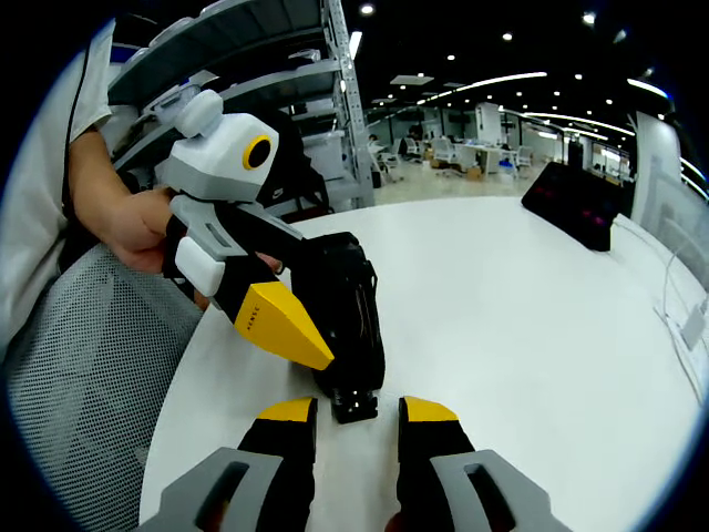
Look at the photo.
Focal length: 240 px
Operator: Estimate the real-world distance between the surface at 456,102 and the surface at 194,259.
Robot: ~247.1 inches
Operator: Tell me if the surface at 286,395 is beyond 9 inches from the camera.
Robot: No
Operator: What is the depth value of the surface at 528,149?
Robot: ~133.4 inches
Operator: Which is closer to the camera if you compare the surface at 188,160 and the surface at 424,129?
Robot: The surface at 188,160
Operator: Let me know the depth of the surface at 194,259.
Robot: ~3.8 inches
